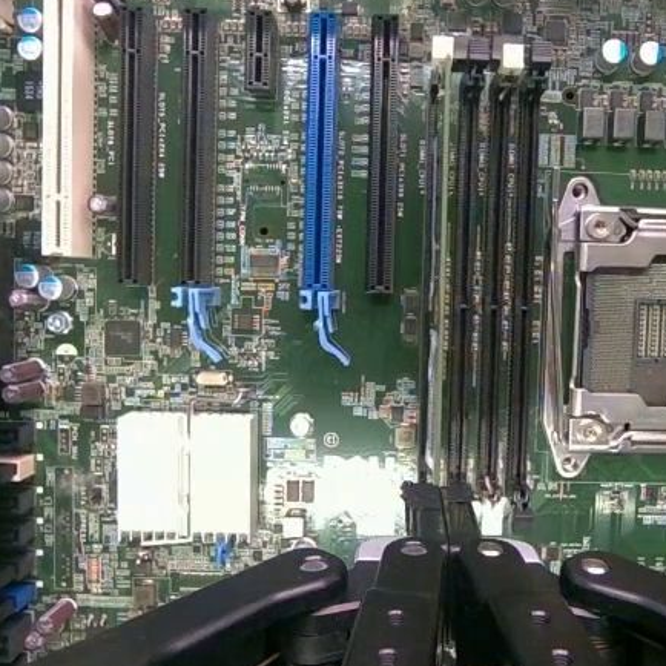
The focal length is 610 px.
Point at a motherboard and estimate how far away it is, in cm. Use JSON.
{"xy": [370, 217], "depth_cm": 20.4}
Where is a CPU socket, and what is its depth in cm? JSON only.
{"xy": [659, 361], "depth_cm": 20.8}
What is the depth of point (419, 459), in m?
0.210
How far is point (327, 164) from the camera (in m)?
0.199
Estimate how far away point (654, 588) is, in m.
0.094
